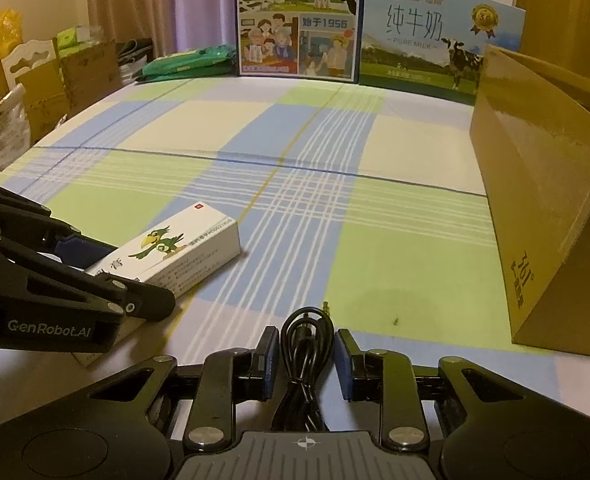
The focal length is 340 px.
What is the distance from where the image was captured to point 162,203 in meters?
0.276

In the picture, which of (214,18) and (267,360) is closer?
(267,360)

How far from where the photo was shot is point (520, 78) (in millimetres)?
198

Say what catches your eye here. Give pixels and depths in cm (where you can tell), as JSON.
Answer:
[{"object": "coiled black cable", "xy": [304, 350]}, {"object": "open cardboard box", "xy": [581, 232], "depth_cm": 11.1}]

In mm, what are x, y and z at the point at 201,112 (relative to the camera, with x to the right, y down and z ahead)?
(-131, -179, 442)

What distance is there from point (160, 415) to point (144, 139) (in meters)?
0.391

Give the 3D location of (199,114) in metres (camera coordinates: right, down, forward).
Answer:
(-0.133, -0.174, 0.438)

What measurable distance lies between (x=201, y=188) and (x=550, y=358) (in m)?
0.295

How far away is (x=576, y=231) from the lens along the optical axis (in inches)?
4.51

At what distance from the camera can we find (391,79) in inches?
20.57

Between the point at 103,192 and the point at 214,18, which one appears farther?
the point at 214,18

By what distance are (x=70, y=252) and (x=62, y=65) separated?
44.35 inches

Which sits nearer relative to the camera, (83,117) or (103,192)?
(103,192)

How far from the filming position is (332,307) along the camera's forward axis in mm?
190

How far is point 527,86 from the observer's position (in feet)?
0.599

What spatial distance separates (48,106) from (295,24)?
96.9cm

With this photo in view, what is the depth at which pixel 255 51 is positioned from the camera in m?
0.549

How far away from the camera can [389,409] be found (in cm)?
6.4
